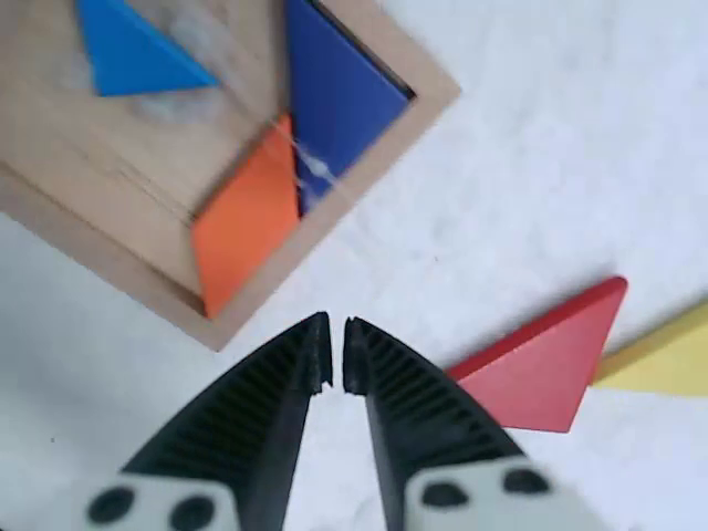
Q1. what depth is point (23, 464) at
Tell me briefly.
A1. Around 21.5 centimetres.

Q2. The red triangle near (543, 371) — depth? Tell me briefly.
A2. 18.5 centimetres, roughly.

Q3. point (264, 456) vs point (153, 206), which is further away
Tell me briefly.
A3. The more distant is point (153, 206).

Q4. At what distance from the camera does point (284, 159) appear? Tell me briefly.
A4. 15.4 centimetres from the camera.

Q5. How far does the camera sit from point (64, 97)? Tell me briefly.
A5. It's about 15.4 centimetres away.

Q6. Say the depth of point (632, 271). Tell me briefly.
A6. Roughly 17.8 centimetres from the viewpoint.

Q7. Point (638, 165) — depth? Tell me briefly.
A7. The camera is 16.2 centimetres from point (638, 165).

